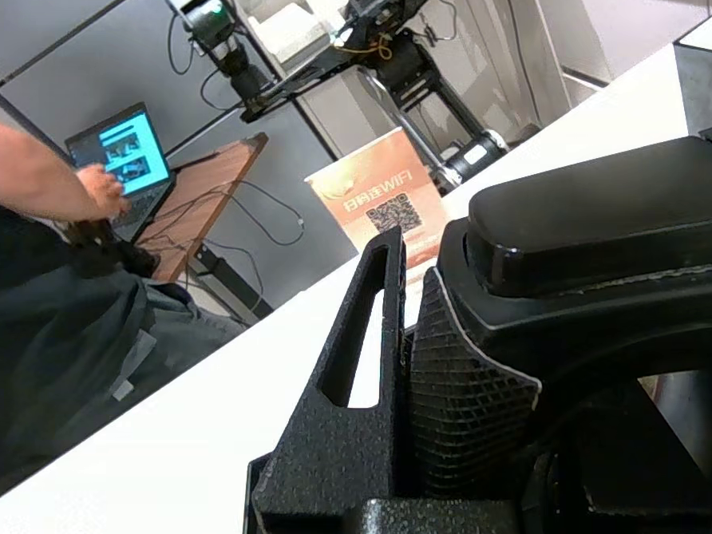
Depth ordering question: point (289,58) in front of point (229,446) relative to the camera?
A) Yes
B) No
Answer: B)
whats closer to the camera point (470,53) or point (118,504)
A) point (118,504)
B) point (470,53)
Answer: A)
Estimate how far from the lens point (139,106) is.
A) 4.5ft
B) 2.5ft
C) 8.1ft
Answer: A)
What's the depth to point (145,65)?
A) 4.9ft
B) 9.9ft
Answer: A)
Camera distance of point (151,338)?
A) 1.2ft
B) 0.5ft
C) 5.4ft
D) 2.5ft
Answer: D)
